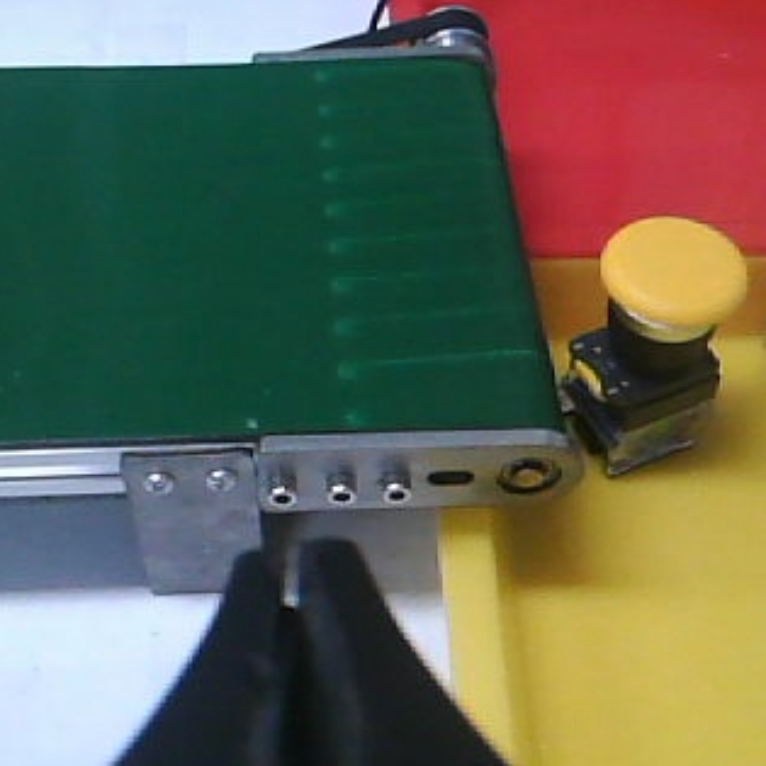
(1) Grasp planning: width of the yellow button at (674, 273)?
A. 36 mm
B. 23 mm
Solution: A. 36 mm
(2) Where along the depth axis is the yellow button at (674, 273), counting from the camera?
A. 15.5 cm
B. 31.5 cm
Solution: B. 31.5 cm
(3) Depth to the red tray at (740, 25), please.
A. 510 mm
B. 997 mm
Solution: A. 510 mm
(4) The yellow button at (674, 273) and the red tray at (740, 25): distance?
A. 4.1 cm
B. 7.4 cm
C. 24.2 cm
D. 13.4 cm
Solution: C. 24.2 cm
